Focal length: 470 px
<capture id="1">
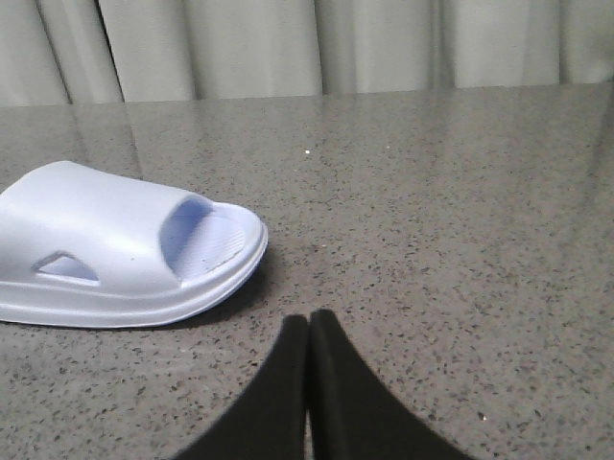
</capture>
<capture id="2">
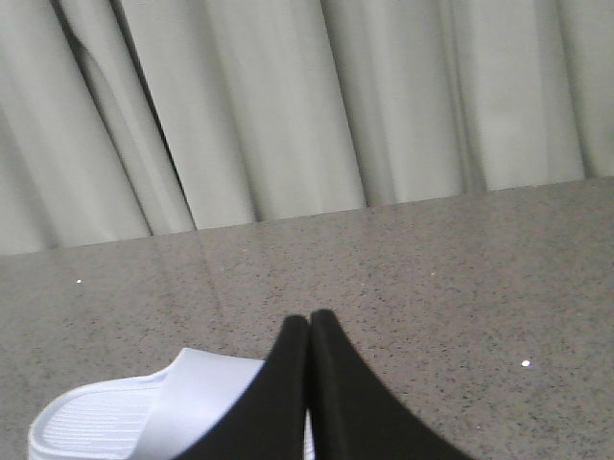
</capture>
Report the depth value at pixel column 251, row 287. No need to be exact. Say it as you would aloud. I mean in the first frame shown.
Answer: twenty-five centimetres
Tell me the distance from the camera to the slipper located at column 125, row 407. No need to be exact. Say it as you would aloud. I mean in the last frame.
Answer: thirty-six centimetres
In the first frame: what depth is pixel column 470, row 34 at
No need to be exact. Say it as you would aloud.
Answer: fifty-seven centimetres
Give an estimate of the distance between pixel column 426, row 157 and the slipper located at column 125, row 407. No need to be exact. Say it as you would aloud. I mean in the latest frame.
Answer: forty-seven centimetres
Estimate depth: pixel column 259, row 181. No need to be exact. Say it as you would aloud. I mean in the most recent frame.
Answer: seventy-one centimetres
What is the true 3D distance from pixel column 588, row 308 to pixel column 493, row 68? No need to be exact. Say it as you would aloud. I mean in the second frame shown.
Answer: thirty-three centimetres
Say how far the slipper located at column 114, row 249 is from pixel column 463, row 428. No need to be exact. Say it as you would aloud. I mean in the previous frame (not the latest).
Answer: sixteen centimetres
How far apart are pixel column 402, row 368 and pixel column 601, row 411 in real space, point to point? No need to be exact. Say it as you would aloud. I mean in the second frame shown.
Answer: thirteen centimetres
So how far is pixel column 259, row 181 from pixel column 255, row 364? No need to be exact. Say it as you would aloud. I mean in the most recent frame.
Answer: forty centimetres
